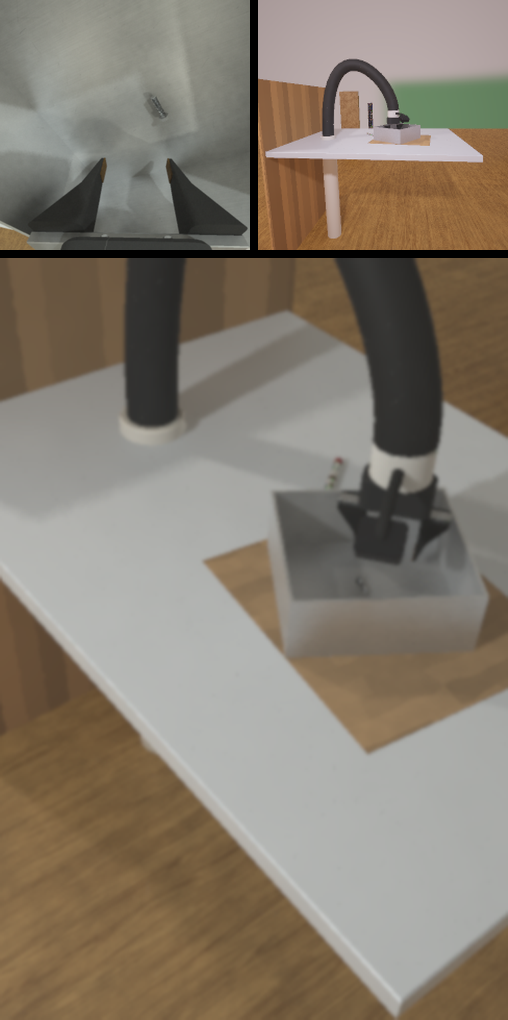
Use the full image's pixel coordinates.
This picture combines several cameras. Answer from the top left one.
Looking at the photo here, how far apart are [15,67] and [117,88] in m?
0.076

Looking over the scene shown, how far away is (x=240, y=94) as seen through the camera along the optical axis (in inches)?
4.22

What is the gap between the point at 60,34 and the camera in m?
0.095

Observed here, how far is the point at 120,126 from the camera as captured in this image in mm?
133

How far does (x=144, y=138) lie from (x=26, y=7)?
12.6cm

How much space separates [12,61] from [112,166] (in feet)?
0.430

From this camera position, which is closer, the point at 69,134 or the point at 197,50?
the point at 197,50

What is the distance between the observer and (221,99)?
0.363ft

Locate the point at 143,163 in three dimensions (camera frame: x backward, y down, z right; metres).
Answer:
(-0.161, 0.045, 0.021)

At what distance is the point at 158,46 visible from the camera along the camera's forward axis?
0.094 metres

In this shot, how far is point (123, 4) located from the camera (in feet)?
0.274

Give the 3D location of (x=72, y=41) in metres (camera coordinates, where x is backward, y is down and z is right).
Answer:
(-0.097, -0.055, -0.035)

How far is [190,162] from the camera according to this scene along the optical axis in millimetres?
155

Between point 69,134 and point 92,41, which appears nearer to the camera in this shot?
point 92,41

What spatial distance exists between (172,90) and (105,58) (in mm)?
56

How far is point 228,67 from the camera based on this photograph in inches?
3.82
